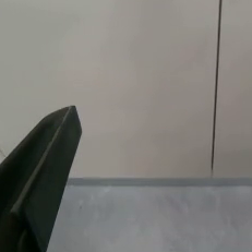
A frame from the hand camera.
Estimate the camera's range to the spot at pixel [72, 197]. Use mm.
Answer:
795
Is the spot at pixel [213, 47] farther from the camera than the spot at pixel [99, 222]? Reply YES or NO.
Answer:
NO
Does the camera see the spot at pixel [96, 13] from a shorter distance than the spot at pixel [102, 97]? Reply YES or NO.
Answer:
YES
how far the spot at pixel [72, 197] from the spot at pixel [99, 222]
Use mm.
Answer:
91
